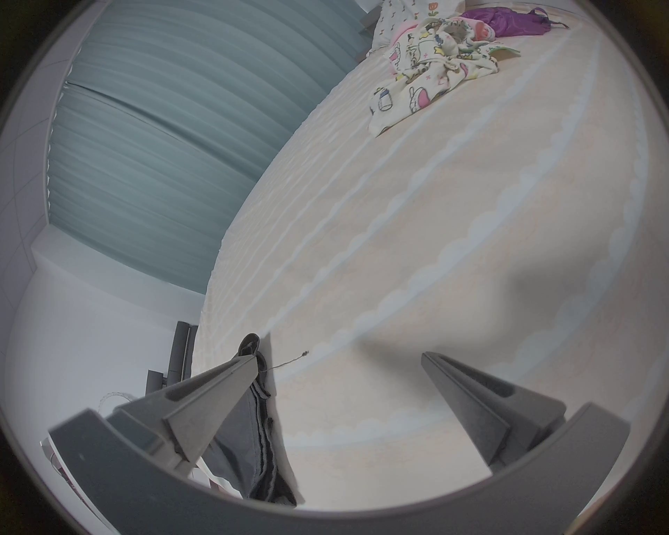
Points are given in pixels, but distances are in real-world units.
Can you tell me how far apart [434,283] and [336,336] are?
9.4 cm

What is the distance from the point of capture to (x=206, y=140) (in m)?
1.018

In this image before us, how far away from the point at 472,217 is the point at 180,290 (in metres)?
2.714

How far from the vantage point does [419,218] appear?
0.139m

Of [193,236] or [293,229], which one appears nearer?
[293,229]

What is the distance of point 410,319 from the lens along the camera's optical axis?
0.116 metres

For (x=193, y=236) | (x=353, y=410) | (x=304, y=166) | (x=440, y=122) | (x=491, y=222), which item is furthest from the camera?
(x=193, y=236)

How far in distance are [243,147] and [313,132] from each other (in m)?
0.992

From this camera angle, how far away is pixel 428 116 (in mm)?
168

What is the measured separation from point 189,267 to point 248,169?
1.365 metres

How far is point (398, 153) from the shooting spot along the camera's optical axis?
18.5 cm

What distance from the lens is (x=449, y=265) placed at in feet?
0.358

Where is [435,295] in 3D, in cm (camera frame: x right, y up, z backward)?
(6.7, -1.8, -11.0)

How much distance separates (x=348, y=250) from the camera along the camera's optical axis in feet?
0.611

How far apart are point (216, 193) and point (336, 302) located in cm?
170.7

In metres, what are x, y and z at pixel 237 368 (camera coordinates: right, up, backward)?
(-0.045, -0.047, -0.071)

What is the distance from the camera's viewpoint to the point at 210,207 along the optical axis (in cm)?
142.4

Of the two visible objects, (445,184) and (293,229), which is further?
(293,229)

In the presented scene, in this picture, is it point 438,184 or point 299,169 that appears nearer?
point 438,184

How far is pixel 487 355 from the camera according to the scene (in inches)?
2.92

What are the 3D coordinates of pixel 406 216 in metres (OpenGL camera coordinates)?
(0.063, 0.045, -0.149)

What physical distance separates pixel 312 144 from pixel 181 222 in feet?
5.645

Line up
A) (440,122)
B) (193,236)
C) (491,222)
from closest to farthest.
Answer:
(491,222)
(440,122)
(193,236)
